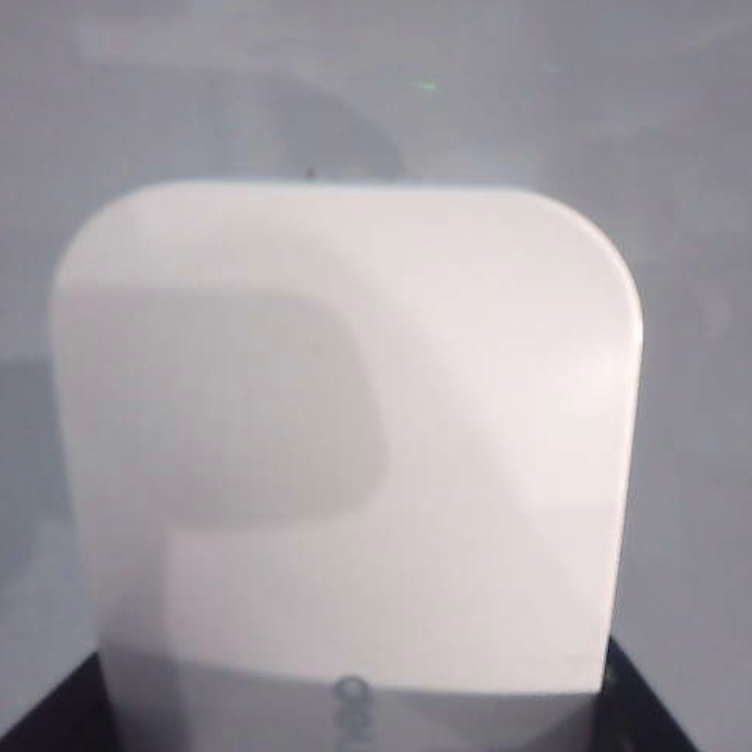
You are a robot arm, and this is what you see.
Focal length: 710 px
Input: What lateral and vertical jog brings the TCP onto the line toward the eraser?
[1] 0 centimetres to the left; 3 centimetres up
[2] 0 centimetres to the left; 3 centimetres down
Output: 1
